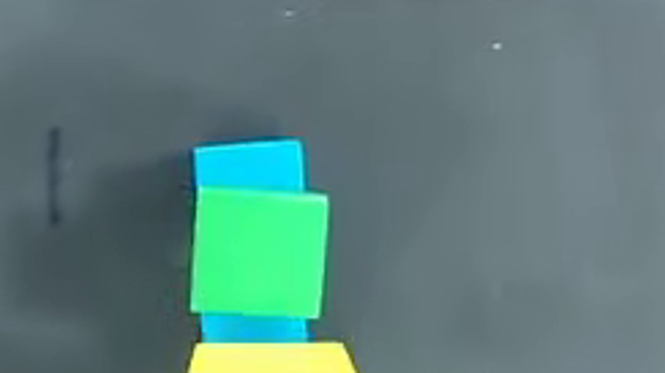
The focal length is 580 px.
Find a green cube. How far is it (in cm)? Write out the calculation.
Pixel: (260, 240)
Edge pixels: (193, 249), (324, 256)
Size in the image = sqrt((324 - 193)**2 + (256 - 249)**2) = 131 px
Physical size ~ 3.0 cm
Depth = focal length * physical size / size in the image = 580 * 3.0 / 131 = 13.3 cm
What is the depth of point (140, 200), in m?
0.187
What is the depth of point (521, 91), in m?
0.196
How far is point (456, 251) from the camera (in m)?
0.199
